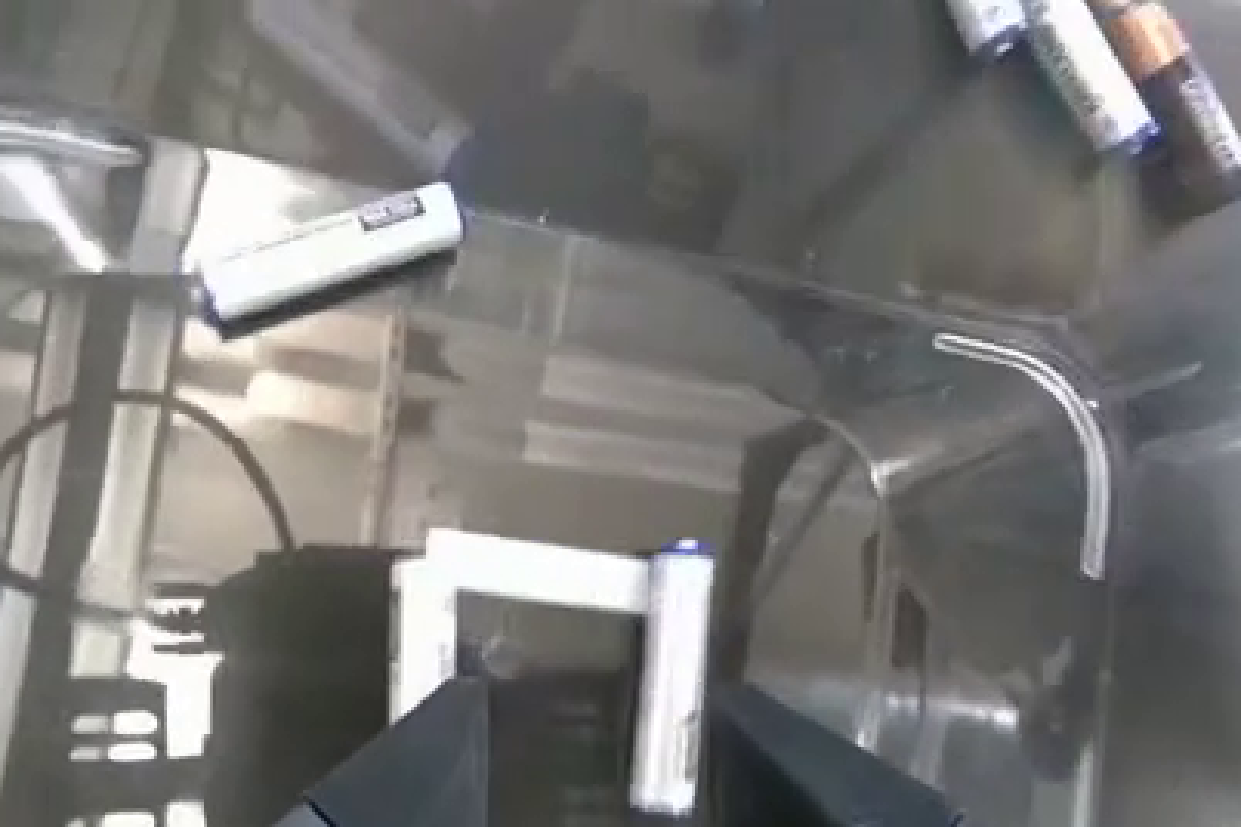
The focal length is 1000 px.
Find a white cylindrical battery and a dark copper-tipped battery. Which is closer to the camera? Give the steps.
White cylindrical battery: pixel (680, 566), depth: about 18.7 cm
Dark copper-tipped battery: pixel (1211, 162), depth: about 22.3 cm
Compare the depths: 18.7 < 22.3
Closer to the camera: white cylindrical battery
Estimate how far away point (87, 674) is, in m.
0.17
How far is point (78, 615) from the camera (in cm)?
16.7
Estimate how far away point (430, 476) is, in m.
0.18
